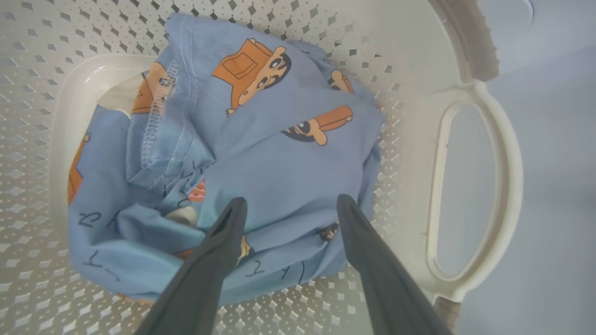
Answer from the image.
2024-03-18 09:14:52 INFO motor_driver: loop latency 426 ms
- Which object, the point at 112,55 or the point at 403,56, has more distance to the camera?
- The point at 112,55.
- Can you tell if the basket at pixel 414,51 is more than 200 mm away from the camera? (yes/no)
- No.
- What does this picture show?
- A gripper with two dark fingers is above a pale perforated basket holding a crumpled blue cloth with orange and brown cartoon prints.
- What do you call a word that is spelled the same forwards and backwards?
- A palindrome
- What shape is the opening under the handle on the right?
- It is a long, rounded, D-like oval.
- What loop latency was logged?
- 426 ms
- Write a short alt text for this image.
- Looking down past gripper fingers at printed fabric in a laundry-style container.
